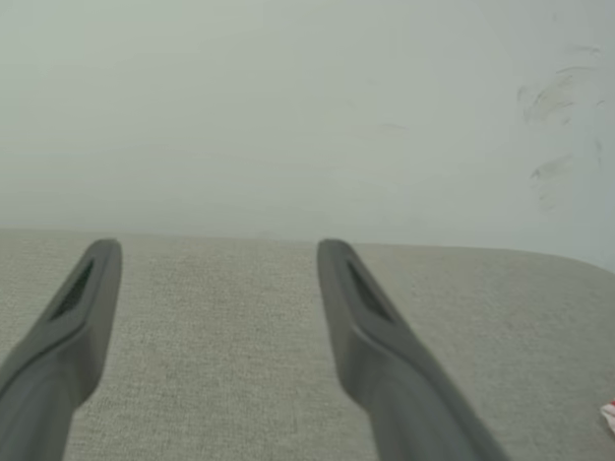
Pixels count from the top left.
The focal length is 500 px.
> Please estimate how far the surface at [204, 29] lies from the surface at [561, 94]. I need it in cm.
42.4 cm.
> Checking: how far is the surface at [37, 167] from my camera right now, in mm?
618 mm.
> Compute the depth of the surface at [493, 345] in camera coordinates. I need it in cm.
35.8 cm.
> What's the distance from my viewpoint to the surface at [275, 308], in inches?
14.4 in.
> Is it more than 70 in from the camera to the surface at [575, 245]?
No.
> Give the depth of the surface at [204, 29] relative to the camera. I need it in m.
0.569 m.
